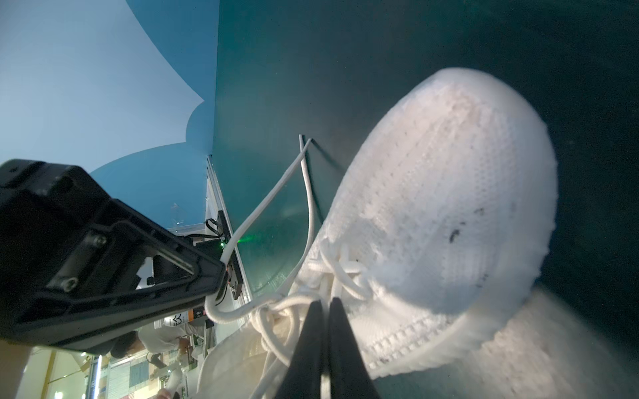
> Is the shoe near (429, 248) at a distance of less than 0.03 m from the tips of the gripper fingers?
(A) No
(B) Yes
A
